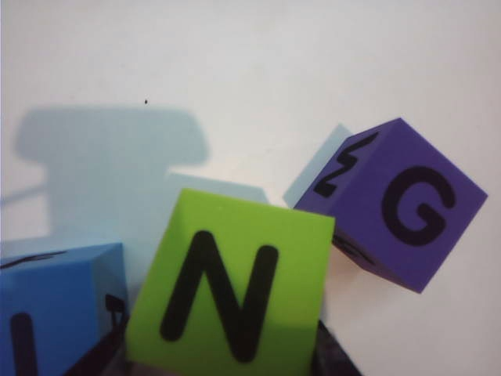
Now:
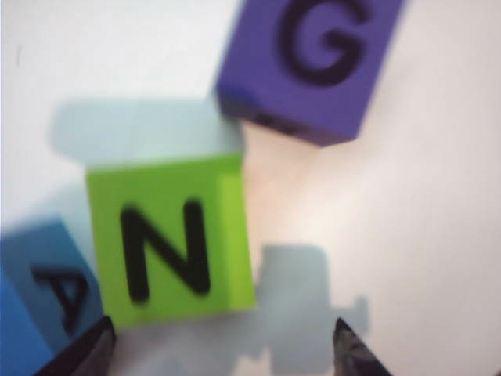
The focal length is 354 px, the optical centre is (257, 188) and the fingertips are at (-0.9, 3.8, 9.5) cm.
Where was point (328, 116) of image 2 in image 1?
[403, 267]
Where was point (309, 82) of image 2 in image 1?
[395, 235]
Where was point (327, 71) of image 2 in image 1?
[411, 233]
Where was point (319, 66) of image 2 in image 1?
[407, 227]
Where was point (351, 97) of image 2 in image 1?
[424, 260]
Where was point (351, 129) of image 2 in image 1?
[418, 284]
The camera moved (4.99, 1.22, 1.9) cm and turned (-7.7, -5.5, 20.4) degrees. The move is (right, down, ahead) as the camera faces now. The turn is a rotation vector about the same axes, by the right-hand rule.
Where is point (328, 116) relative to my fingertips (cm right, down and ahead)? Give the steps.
Match in image 1: (403, 267)
Lens distortion: small
Corrected for the turn = (403, 267) rotated by (7.7, 5.5, -20.4) degrees = (453, 158)
Parallax in x = 453 − 328 = 125 px
Pixels from centre = 453 − 257 = 196 px
Depth = (focal length × move right − pixels from centre × move ahead) ÷ parallax = (354 × 4.99 − 196 × 1.9) ÷ 125 = (1766.46 − 372.4) ÷ 125 = 1394.06 ÷ 125 = 11.2 cm
Right of the camera = (x − centre x) × depth ÷ focal length = (328 − 257) × 11.2 ÷ 354 = 2.2 cm
Down from the camera = (y − centre y) × depth ÷ focal length = (116 − 188) × 11.2 ÷ 354 = -2.3 cm
Offset = (right, down, depth) − fingertips = (2.2, -2.3, 11.2) − (-0.9, 3.8, 9.5) = (3.1, -6.1, 1.7) cm
Between the fingers? no
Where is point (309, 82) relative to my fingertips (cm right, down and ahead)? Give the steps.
Match in image 1: (395, 235)
Lens distortion: small
Corrected for the turn = (395, 235) rotated by (7.7, 5.5, -20.4) degrees = (435, 130)
Parallax in x = 435 − 309 = 126 px
Pixels from centre = 435 − 257 = 178 px
Depth = (focal length × move right − pixels from centre × move ahead) ÷ parallax = (354 × 4.99 − 178 × 1.9) ÷ 126 = (1766.46 − 338.2) ÷ 126 = 1428.26 ÷ 126 = 11.3 cm
Right of the camera = (x − centre x) × depth ÷ focal length = (309 − 257) × 11.3 ÷ 354 = 1.7 cm
Down from the camera = (y − centre y) × depth ÷ focal length = (82 − 188) × 11.3 ÷ 354 = -3.4 cm
Offset = (right, down, depth) − fingertips = (1.7, -3.4, 11.3) − (-0.9, 3.8, 9.5) = (2.6, -7.2, 1.8) cm
Between the fingers? no
